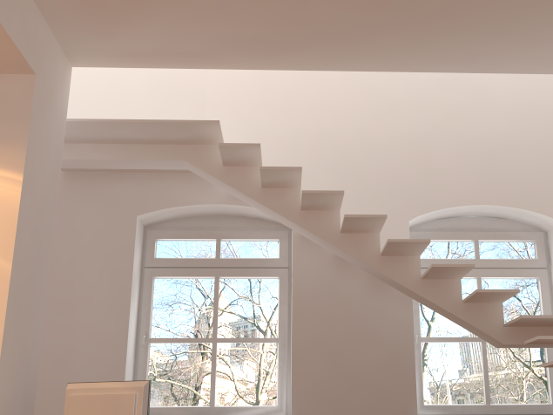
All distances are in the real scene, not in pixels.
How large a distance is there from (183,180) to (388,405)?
252 centimetres

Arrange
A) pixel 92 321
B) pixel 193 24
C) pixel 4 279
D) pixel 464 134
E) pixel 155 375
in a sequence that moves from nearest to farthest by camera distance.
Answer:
pixel 4 279
pixel 193 24
pixel 92 321
pixel 464 134
pixel 155 375

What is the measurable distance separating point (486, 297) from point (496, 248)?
332 centimetres

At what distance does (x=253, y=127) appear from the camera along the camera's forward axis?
22.3ft

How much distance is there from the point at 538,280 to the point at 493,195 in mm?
873

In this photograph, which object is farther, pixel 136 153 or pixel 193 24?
pixel 136 153

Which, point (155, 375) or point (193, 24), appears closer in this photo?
point (193, 24)

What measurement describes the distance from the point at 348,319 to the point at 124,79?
9.48 feet

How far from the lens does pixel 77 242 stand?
6.52m

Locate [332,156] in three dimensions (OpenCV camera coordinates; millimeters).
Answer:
(486, -444, 6702)

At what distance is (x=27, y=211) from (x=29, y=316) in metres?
0.64

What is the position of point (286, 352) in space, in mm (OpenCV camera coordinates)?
(85, 1217, 6572)

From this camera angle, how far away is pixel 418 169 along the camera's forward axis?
6659mm

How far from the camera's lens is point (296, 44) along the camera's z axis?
5.22 m

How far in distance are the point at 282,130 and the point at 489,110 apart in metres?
1.87

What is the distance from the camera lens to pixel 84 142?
6.02 metres

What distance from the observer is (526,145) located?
22.0 ft

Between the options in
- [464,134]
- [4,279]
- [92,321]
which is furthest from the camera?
[464,134]

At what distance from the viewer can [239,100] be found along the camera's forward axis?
22.5 ft

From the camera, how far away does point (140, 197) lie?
21.7 ft

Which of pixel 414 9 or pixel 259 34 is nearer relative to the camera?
pixel 414 9

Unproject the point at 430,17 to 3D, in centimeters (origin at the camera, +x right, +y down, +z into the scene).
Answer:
(98, -121, 483)

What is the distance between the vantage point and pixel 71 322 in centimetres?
634
